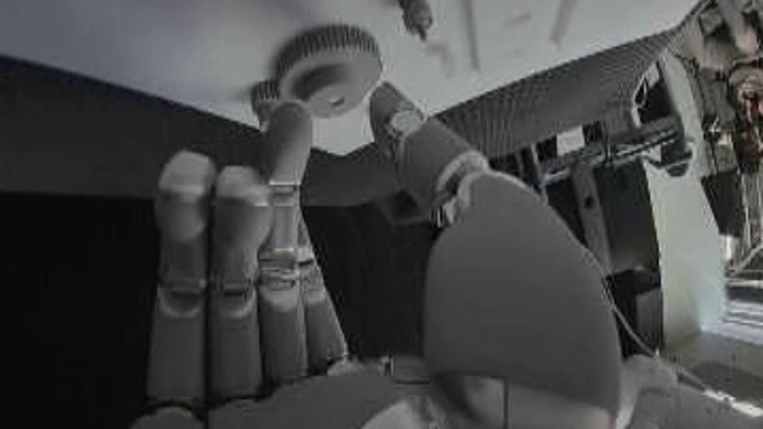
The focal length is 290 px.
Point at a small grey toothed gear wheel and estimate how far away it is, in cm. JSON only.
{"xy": [330, 69], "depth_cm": 13.8}
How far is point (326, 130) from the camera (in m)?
0.247
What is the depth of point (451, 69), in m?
0.181
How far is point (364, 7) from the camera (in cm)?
12.2
